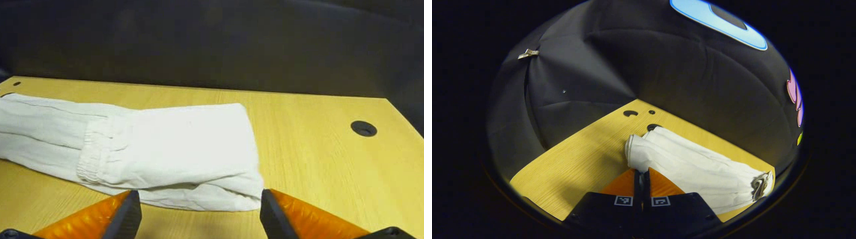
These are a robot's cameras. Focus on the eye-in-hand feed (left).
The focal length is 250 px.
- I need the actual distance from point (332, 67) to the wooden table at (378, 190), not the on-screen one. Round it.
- It's about 30 cm.
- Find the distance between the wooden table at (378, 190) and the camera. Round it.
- 28 cm from the camera.
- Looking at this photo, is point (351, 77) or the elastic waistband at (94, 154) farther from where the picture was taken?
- Point (351, 77) lies farther out.
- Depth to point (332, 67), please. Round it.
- Depth: 45 cm.
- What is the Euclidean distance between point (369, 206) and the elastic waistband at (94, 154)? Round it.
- I get 37 cm.
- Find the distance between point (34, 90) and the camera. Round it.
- The depth is 50 cm.
